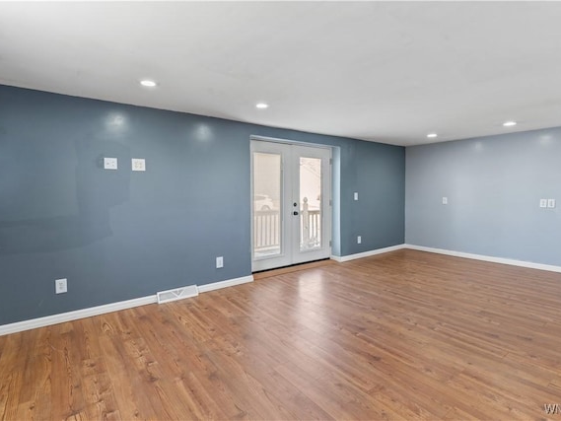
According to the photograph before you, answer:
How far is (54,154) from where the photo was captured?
3.09 meters

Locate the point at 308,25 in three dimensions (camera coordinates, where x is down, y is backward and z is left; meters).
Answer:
(-1.12, -1.83, -0.17)

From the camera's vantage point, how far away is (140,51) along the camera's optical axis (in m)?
2.19

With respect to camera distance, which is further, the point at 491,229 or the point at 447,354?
the point at 491,229

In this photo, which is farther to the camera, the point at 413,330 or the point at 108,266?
the point at 108,266

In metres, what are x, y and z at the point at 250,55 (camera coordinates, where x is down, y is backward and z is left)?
(-1.14, -2.24, 0.22)

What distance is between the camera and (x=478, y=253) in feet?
18.4

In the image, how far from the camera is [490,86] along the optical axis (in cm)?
283

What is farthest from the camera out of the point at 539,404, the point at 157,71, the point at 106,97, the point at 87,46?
the point at 106,97

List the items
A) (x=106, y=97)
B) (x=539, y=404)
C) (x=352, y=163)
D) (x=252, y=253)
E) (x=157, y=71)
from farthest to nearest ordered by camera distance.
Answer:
1. (x=352, y=163)
2. (x=252, y=253)
3. (x=106, y=97)
4. (x=157, y=71)
5. (x=539, y=404)

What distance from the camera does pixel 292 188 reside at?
508 centimetres

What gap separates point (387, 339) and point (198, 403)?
1.64m

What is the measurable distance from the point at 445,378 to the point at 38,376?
2.89 meters

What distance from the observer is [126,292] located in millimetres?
3511

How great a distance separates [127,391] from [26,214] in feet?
6.81

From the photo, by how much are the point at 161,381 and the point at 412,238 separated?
6032mm

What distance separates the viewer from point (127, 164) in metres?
3.50

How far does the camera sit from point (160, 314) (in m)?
3.31

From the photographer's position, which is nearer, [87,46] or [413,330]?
[87,46]

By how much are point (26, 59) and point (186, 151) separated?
1.76 meters

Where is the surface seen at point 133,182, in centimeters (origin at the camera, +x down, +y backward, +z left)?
(-32, -353, 169)

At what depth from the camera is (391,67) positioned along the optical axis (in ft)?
8.01

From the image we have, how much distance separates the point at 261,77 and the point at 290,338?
232 cm
